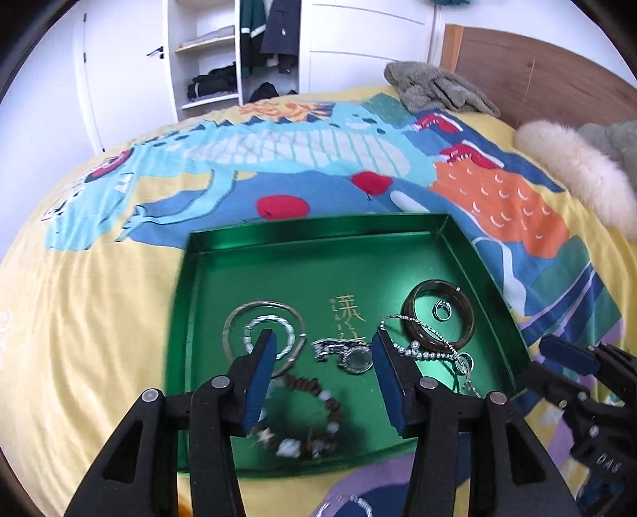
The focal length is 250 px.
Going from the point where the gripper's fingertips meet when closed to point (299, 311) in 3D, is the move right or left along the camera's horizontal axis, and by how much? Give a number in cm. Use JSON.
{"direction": "left", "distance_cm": 2.1}

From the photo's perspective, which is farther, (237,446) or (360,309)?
(360,309)

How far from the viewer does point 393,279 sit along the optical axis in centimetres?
23.9

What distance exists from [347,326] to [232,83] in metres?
1.49

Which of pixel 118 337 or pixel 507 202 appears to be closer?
pixel 118 337

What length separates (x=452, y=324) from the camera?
20.9 cm

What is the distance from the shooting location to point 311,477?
0.416 feet

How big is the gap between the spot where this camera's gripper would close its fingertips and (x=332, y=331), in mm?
74

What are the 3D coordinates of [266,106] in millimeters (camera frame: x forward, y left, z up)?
(690, 198, 568)

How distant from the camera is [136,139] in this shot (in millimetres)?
603

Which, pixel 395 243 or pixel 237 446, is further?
pixel 395 243

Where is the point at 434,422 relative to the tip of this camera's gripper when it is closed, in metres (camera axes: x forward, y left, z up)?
(-0.074, -0.033, -0.010)

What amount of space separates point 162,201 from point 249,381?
14.11 inches

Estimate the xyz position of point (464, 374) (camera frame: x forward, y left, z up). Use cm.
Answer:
(17.3, -12.1, -8.9)

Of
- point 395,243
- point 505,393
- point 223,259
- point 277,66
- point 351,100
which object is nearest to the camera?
point 505,393

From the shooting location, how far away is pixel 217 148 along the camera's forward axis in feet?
1.41

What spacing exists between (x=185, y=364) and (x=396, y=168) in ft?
1.32

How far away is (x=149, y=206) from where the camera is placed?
302mm

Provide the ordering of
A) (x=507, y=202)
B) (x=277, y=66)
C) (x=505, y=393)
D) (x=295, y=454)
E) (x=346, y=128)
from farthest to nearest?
(x=277, y=66), (x=346, y=128), (x=507, y=202), (x=505, y=393), (x=295, y=454)

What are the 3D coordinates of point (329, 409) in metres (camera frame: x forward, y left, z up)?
(0.159, -0.004, -0.101)

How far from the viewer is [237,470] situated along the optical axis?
12.3cm

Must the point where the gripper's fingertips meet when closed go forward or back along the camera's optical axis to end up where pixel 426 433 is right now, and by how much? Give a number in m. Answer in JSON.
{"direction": "back", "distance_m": 0.077}

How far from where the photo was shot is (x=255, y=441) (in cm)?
14.0

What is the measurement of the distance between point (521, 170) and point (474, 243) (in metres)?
0.24

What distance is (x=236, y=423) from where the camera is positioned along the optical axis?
6.1cm

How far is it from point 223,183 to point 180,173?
4.93 inches

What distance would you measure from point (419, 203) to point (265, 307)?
9.11 inches
